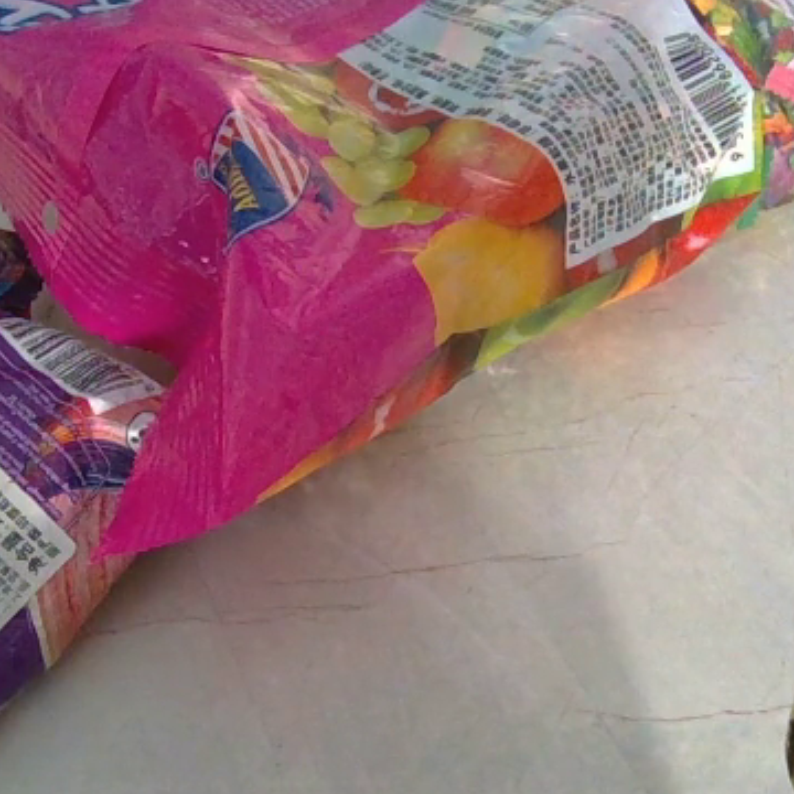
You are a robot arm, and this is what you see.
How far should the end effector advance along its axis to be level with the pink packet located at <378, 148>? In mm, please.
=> 119 mm
